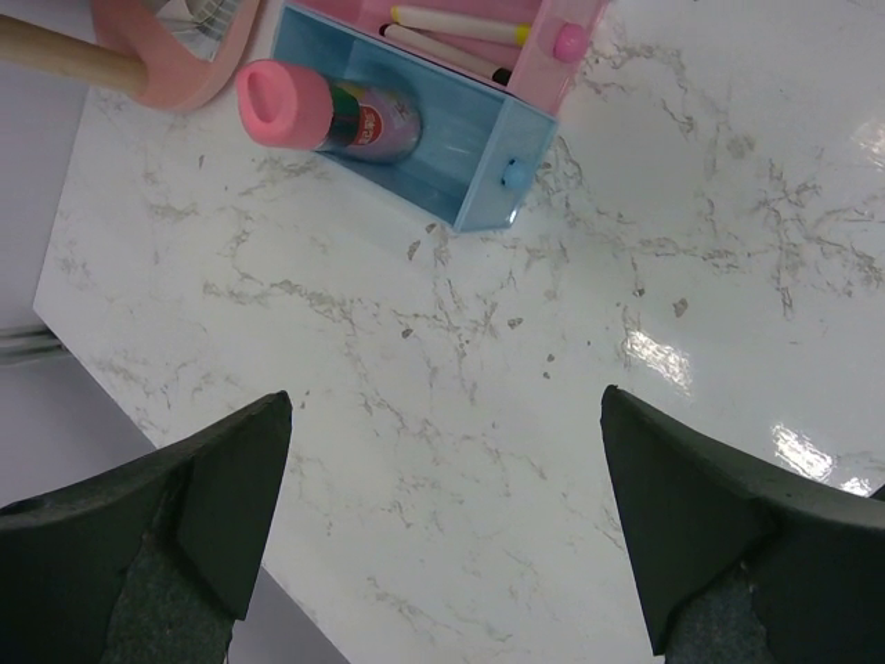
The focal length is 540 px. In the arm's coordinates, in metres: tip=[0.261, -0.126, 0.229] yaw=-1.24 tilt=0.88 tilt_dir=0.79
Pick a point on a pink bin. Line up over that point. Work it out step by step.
Pink bin: at (545, 65)
Where the gripper would land: (611, 325)
Error right in the image ≈ -0.027 m
Error up in the image ≈ 0.145 m
Image right, in the arm's axes = (cos(yaw), sin(yaw)) = (cos(-1.24), sin(-1.24)) = (0.325, -0.946)
Image up, in the arm's axes = (-sin(yaw), cos(yaw)) = (0.946, 0.325)
Move = error right × image right + error up × image up = -0.027 × (0.325, -0.946) + 0.145 × (0.946, 0.325) = (0.128, 0.073) m
New position = tip + move = (0.261, -0.126) + (0.128, 0.073) = (0.389, -0.053) m
Length of the move = √(0.128² + 0.073²) = 0.147 m
Lined up already (within 0.02 m)? 0.147 ≥ 0.02, so no
